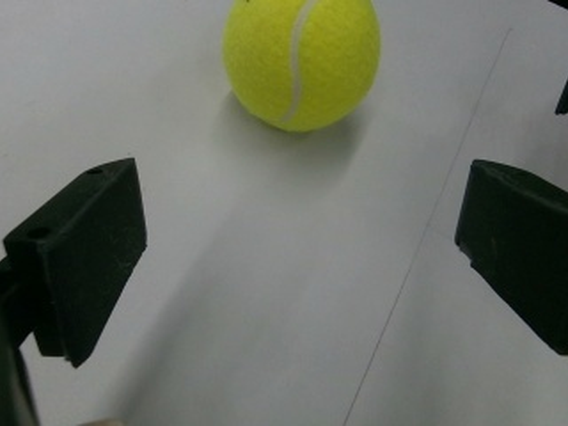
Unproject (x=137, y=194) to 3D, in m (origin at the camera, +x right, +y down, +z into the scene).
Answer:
(-0.038, -0.005, 0.098)

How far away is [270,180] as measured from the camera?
0.170 metres

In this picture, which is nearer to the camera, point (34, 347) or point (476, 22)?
point (34, 347)

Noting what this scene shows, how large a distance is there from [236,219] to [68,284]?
90 millimetres

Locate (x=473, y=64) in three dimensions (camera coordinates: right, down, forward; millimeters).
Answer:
(119, -94, 244)

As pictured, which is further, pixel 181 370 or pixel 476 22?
pixel 476 22

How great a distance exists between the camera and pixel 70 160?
15.5cm

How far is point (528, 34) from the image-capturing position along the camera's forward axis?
274mm

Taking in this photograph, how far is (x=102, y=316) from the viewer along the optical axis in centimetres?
8.3

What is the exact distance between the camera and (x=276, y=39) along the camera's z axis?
13.7 centimetres

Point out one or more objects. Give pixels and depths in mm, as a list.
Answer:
- ball (302, 59): 138 mm

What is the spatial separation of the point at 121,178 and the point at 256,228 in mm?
74

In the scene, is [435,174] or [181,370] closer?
[181,370]

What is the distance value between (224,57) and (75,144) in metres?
0.072

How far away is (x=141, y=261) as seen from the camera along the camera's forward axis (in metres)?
0.141

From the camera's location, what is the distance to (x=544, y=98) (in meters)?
0.241

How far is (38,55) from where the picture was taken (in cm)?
17.8

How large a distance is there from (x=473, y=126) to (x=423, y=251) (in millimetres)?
91
